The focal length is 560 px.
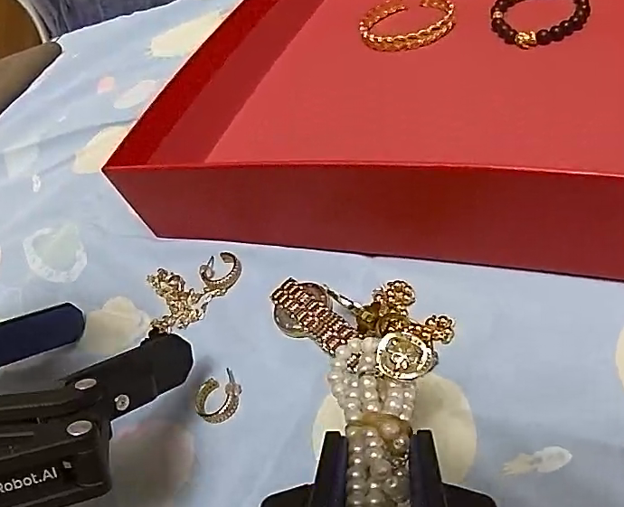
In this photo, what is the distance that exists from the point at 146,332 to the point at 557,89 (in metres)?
0.219

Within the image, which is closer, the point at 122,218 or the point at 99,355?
the point at 99,355

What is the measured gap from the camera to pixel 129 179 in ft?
0.779

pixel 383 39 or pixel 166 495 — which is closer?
pixel 166 495

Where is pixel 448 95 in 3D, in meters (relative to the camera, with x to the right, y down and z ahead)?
(0.066, -0.080, 0.264)

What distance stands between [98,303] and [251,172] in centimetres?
11.4

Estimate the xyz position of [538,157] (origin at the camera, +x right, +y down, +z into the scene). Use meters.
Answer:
(0.093, -0.042, 0.217)

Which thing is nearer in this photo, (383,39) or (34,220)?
(383,39)

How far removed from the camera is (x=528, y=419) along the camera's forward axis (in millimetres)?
154

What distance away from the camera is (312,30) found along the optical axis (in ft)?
1.166

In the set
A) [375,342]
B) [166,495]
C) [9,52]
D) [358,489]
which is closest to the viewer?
[358,489]

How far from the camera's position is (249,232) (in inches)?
9.28

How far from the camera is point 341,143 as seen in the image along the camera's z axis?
268 mm

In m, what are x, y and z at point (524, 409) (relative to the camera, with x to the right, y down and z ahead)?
(0.064, 0.047, 0.157)

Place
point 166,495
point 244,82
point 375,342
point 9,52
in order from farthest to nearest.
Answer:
point 9,52, point 244,82, point 166,495, point 375,342

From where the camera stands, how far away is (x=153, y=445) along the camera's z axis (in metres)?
0.196

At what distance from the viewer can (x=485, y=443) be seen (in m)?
0.154

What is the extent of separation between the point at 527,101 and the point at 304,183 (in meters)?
0.122

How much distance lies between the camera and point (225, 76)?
0.306 metres

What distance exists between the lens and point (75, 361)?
24.0 centimetres

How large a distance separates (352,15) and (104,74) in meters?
0.227

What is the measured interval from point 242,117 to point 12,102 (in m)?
0.359

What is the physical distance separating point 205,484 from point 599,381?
5.32 inches
